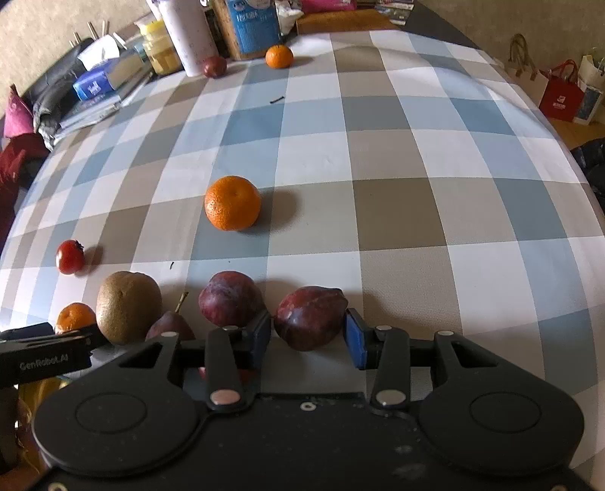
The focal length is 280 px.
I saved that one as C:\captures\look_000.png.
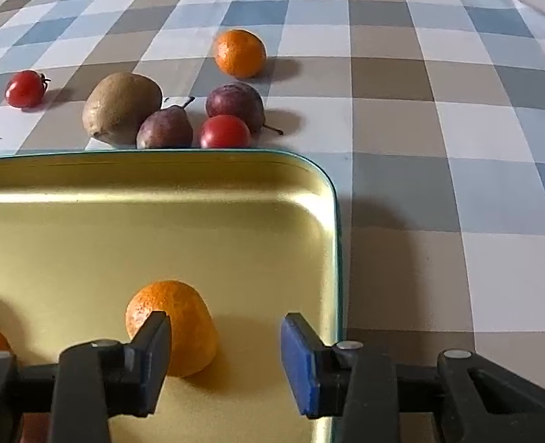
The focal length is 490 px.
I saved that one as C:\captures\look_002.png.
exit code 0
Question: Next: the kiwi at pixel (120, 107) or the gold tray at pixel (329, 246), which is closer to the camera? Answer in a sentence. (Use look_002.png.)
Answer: I'd say the gold tray.

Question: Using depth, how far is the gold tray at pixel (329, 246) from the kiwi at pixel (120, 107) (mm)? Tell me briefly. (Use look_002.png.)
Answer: ~174 mm

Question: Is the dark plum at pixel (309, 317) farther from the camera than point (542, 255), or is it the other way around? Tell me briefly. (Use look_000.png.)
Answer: point (542, 255)

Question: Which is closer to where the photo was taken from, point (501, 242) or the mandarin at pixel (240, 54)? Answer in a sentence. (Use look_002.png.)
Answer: Point (501, 242) is the nearer one.

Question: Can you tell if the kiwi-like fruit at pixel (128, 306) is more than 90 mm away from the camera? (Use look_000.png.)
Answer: Yep

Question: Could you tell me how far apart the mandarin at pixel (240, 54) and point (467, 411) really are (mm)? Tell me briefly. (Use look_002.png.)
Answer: 358 mm or so.

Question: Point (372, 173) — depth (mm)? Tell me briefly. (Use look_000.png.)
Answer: Depth: 238 mm.

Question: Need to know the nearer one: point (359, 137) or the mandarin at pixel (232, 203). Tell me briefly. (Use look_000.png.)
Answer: The mandarin at pixel (232, 203), I think.

